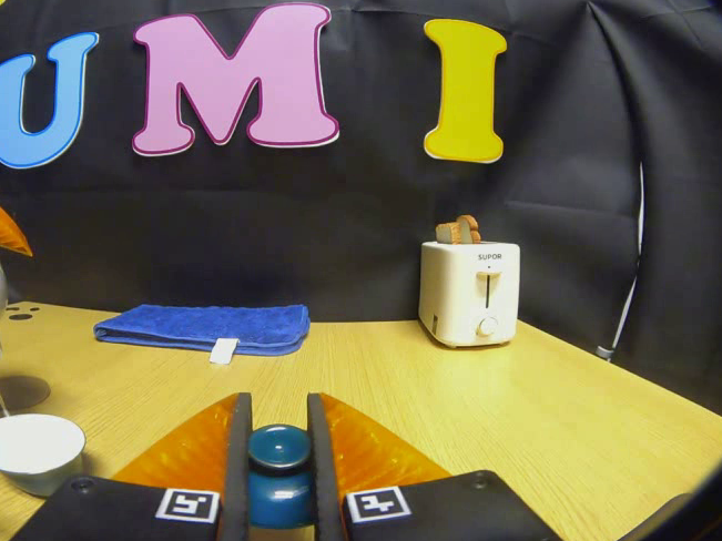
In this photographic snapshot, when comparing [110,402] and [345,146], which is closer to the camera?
[110,402]

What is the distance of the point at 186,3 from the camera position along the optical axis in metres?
0.451

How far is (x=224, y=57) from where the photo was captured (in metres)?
0.504

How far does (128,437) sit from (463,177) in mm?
661

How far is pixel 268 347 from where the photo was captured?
0.509 metres

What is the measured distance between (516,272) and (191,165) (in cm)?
58.4

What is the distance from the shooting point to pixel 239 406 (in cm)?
12.6

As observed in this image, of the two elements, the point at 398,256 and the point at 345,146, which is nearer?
the point at 345,146

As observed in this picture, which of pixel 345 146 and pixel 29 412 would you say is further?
pixel 345 146

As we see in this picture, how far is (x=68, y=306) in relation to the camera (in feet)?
2.049

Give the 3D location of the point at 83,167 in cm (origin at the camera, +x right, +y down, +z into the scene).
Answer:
(-55.2, -23.5, 53.1)

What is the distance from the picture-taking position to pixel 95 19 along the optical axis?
1.345 ft

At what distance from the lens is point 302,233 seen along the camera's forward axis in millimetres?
643

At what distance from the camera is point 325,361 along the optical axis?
0.492 m

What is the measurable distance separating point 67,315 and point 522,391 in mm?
859

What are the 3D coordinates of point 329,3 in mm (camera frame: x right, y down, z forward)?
(-20, -557, 488)

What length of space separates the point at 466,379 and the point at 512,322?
0.142 metres

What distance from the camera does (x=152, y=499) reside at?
5.5 cm

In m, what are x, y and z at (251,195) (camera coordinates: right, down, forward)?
(-0.196, -0.154, 0.608)

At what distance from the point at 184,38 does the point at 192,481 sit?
2.453 ft

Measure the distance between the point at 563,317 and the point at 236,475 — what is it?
28.37 inches
